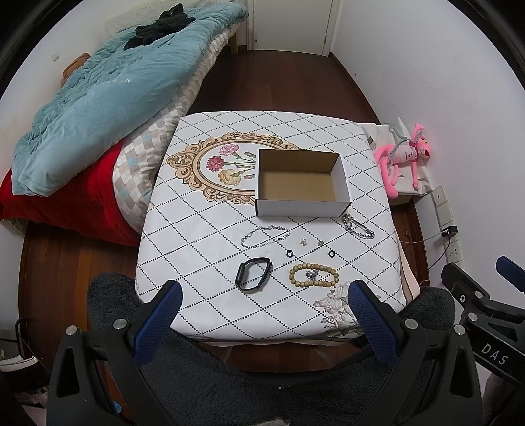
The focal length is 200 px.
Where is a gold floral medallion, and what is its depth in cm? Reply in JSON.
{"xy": [216, 166], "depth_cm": 45.4}
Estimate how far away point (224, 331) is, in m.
0.320
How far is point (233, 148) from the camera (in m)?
0.475
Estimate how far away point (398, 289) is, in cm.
34.8
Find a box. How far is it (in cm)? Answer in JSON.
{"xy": [307, 183], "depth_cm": 43.9}
